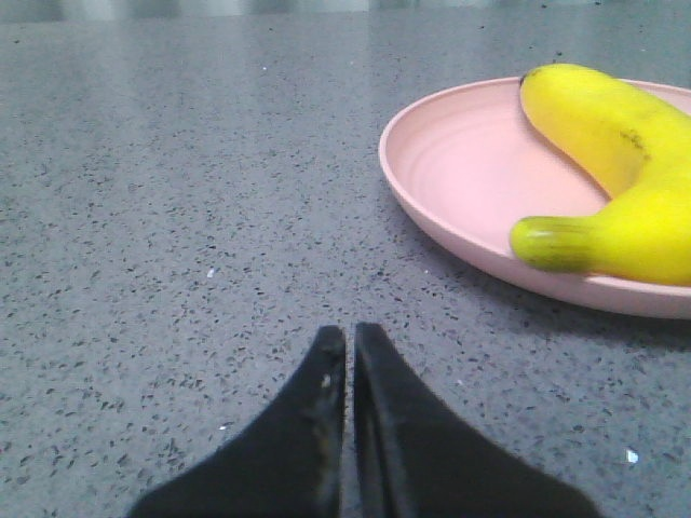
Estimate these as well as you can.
- how far do I still have to push forward to be even with the banana
A rough figure will do. Say it as you would aloud.
- one hundred thirty-five millimetres
- I'm teleoperating. How do I nudge the gripper in its own frame to get to the pink plate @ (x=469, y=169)? A rough figure will do. Say it as you would aloud.
- sixty-seven millimetres to the right / seven millimetres up / one hundred seventy-six millimetres forward
- With respect to the gripper, is the banana located on the left or on the right?
- right
